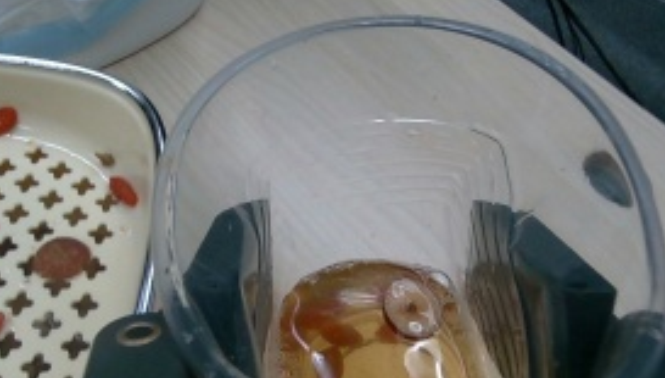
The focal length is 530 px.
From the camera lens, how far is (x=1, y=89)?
0.596 ft

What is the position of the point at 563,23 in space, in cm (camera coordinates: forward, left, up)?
(163.2, -70.3, 50.2)

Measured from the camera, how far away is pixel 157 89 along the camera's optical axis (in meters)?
0.353

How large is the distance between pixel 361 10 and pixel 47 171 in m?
0.319

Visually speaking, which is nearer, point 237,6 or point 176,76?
point 176,76

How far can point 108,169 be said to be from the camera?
18.5 cm

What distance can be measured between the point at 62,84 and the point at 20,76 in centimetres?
1.5

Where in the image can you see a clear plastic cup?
[410, 245]

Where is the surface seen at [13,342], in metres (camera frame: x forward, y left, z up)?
(0.147, 0.091, -0.044)

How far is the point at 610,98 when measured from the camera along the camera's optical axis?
0.426 metres

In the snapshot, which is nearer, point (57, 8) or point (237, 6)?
point (57, 8)

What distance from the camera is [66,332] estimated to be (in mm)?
151

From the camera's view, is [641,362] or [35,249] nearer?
[641,362]

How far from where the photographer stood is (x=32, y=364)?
144 mm

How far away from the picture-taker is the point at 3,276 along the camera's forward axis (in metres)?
0.157

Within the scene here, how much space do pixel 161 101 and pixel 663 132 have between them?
37.3 centimetres

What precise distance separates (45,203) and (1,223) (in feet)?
0.047

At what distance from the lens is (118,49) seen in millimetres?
352
